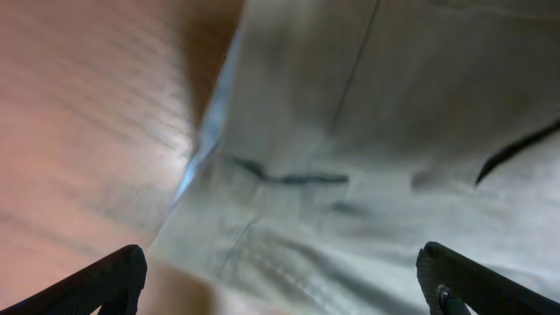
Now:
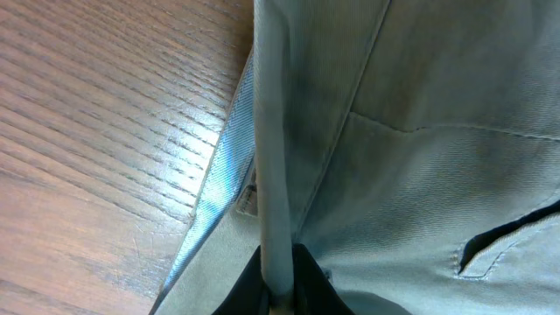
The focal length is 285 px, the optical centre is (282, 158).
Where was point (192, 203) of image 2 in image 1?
[175, 123]
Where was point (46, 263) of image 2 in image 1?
[23, 187]
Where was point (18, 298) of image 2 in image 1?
out of view
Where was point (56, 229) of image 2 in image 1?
[31, 149]
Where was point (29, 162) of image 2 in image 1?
out of view
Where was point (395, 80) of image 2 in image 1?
out of view
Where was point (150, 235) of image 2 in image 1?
[130, 159]
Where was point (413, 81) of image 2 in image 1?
out of view
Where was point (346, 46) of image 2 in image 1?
out of view
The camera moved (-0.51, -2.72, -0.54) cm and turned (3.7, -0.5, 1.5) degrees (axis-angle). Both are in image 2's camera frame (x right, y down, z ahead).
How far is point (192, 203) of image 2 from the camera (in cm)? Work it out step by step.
Same point in image 1: (175, 123)
Lens distortion: small
Without the rotation = (175, 123) rotated by (-3.7, 0.5, -1.5) degrees = (178, 144)
Shift in y = 144 − 203 = -59 px
Pixels from centre = 144 − 158 = -14 px
Depth = (focal length × move down − pixels from centre × move ahead) / shift = (285 × (-2.72) − (-14) × (-0.54)) / (-59) = (-775.2 − 7.56) / (-59) = -782.76 / (-59) = 13.3 cm
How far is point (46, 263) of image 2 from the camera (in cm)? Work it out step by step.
Same point in image 1: (23, 187)
Lens distortion: small
Without the rotation = (23, 187) rotated by (-3.7, 0.5, -1.5) degrees = (26, 212)
Shift in y = 212 − 263 = -51 px
Pixels from centre = 212 − 158 = 54 px
Depth = (focal length × move down − pixels from centre × move ahead) / shift = (285 × (-2.72) − 54 × (-0.54)) / (-51) = (-775.2 − (-29.16)) / (-51) = -746.04 / (-51) = 14.6 cm
